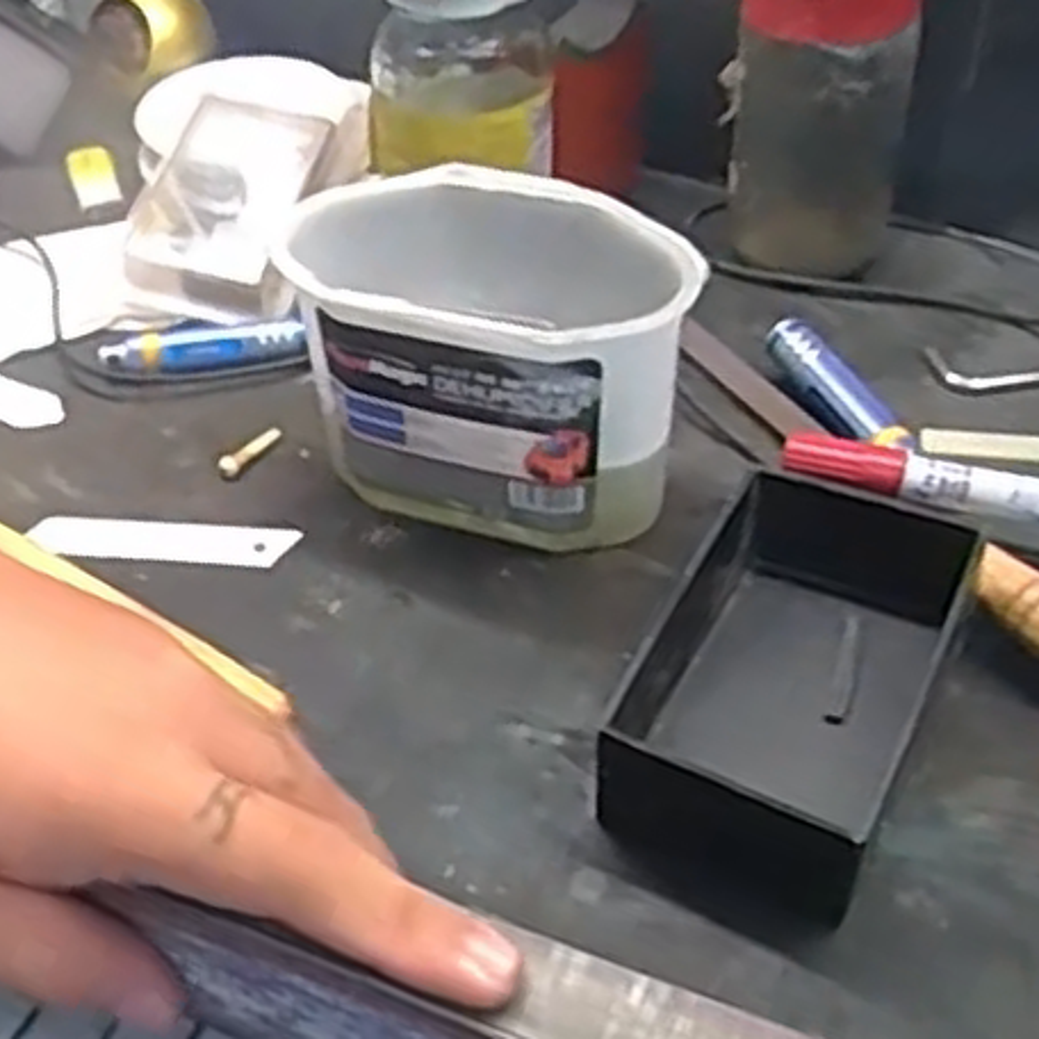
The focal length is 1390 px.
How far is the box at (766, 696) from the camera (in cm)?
41.7
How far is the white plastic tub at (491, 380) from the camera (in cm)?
49.0
